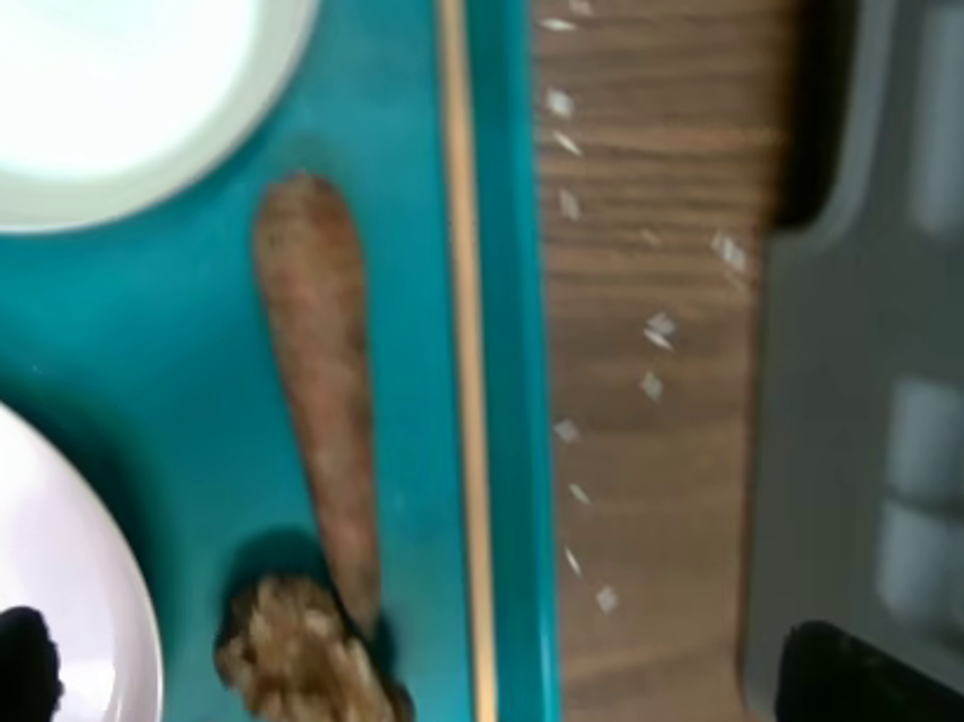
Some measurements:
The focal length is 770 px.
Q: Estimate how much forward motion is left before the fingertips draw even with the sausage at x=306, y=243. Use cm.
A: 10.6 cm
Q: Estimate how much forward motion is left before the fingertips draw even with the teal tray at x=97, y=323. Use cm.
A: 11.4 cm
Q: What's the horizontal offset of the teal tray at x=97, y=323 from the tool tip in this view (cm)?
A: 8.3 cm to the left
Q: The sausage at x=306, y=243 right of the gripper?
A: No
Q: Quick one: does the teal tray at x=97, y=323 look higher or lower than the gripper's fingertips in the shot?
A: Higher
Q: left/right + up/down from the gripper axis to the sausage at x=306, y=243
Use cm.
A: 2.6 cm to the left, 2.2 cm up
